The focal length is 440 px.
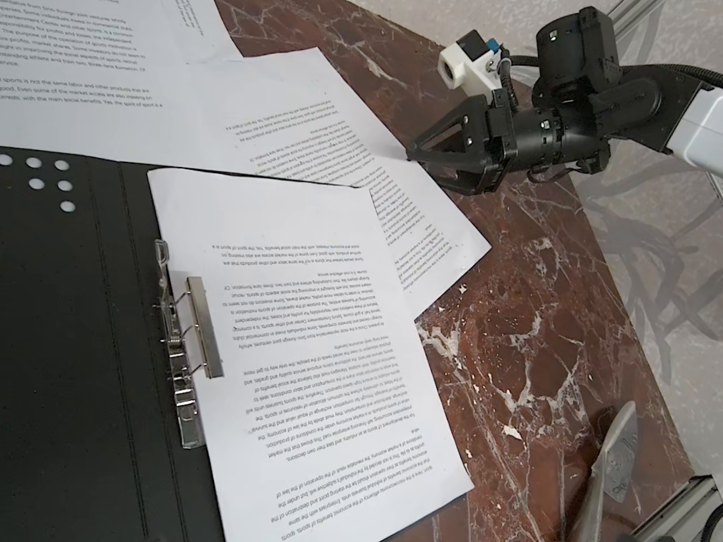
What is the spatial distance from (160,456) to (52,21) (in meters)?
0.314

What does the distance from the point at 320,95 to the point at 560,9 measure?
20.56 inches

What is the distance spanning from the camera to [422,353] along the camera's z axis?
16.82 inches

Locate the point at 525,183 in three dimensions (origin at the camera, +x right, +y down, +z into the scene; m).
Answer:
(0.264, -0.128, 0.702)

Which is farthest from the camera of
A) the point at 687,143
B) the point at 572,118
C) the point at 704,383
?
the point at 704,383

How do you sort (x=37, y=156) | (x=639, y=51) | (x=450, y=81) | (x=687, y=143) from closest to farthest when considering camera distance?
(x=37, y=156)
(x=687, y=143)
(x=450, y=81)
(x=639, y=51)

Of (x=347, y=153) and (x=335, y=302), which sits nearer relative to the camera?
(x=335, y=302)

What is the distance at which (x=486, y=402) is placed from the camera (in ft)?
1.479

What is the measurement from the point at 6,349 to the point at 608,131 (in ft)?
1.558

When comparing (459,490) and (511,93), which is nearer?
(459,490)

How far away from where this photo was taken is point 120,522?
0.816 feet

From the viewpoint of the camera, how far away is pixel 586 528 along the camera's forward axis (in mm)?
420

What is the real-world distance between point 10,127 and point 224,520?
27.6cm

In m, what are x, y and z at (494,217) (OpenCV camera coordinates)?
(0.186, -0.068, 0.611)

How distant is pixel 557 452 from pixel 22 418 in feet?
1.597

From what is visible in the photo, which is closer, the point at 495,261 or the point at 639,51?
the point at 495,261

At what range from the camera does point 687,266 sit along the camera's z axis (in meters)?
0.704

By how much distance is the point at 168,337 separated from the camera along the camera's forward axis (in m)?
0.301

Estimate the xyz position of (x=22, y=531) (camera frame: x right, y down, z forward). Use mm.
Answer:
(-172, 125, 227)

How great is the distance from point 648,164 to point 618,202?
0.247 ft

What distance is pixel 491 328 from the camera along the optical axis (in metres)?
0.507

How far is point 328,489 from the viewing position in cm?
32.0

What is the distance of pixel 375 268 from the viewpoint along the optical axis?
0.440 metres
